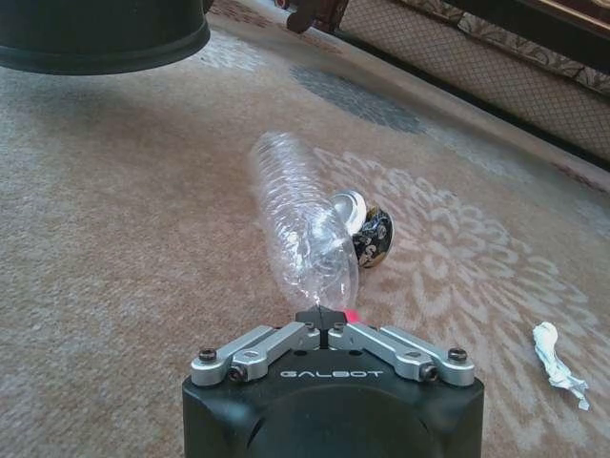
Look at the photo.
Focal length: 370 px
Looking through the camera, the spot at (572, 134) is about 167.5 cm away.
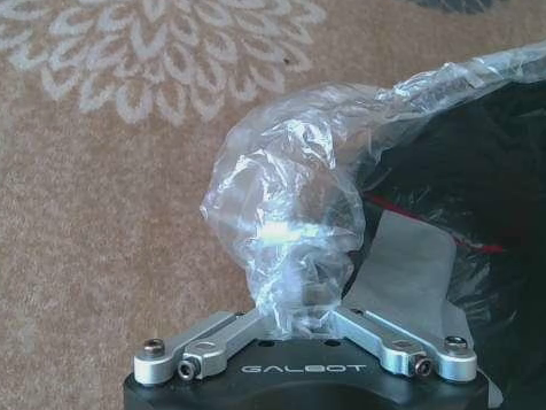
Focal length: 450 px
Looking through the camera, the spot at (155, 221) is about 45.5 cm away.
